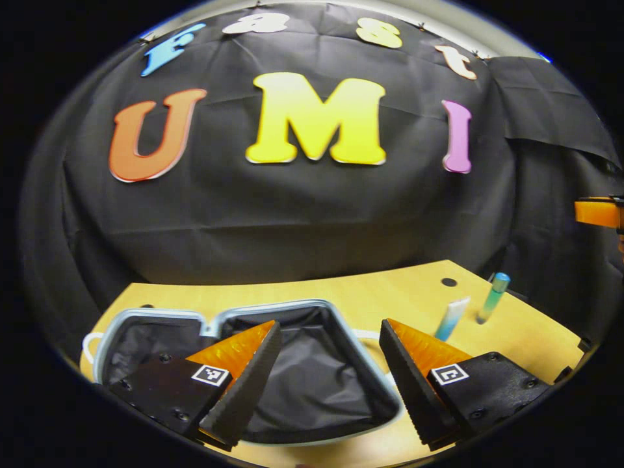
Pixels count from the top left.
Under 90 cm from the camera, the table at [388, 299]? yes
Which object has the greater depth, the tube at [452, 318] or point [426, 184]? point [426, 184]
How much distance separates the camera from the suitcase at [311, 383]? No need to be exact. about 23 cm
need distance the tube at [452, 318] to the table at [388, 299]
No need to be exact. about 22 cm
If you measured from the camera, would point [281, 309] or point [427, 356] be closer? point [427, 356]
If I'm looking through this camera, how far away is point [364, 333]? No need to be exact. about 31 cm
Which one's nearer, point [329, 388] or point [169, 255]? point [329, 388]
